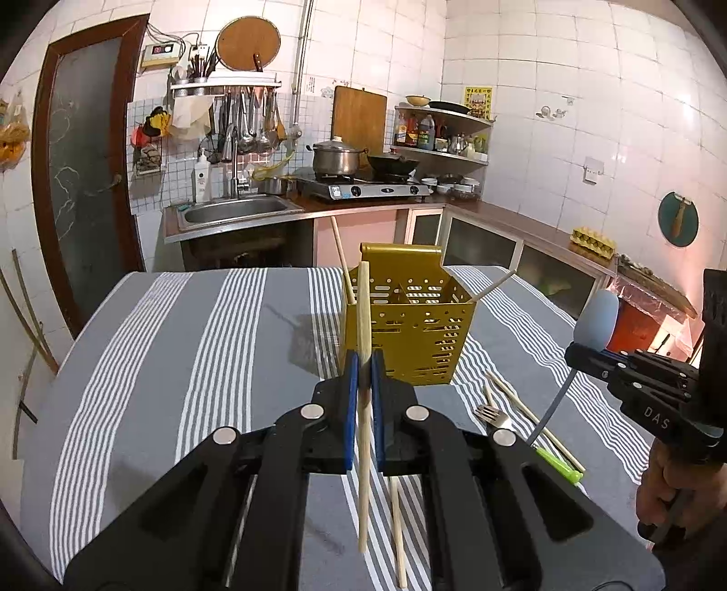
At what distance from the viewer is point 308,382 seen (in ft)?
1.11

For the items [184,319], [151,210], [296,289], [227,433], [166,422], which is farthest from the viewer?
[151,210]

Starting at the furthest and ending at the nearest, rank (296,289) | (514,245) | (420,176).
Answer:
(420,176)
(514,245)
(296,289)

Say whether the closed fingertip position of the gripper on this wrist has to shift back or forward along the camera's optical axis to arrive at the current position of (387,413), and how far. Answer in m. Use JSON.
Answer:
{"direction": "back", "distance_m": 0.051}

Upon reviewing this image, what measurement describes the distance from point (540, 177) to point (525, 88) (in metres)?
0.70

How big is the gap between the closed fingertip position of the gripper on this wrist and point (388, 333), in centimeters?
17.5

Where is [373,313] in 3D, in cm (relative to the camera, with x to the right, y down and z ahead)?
(1.1, 2.4, 28.7)

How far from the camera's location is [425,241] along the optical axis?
1681 mm

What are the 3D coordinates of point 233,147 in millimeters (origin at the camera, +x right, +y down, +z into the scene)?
(-631, -690, 1131)

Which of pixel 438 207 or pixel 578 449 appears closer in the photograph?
pixel 578 449

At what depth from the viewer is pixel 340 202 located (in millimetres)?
1271

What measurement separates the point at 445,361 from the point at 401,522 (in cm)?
20.5

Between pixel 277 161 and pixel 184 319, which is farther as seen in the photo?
pixel 277 161

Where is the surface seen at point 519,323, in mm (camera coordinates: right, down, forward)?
(311, 66, 494)

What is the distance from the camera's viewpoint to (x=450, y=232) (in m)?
1.68

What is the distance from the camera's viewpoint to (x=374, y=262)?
34.1 centimetres

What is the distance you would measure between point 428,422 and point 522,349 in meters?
0.44

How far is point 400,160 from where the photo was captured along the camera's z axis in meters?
1.45

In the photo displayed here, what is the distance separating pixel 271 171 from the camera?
55.01 inches

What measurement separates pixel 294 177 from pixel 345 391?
5.060ft

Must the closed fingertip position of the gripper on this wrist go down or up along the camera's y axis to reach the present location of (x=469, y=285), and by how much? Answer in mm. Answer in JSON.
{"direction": "up", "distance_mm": 45}

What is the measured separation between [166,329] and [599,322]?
21.42 inches

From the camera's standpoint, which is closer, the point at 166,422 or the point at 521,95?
the point at 166,422

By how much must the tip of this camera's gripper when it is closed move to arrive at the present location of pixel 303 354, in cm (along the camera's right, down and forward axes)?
(-8.5, 5.7, 25.4)

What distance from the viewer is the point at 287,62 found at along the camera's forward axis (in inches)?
45.21

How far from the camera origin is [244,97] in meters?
1.08

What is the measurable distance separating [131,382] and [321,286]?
1.284 feet
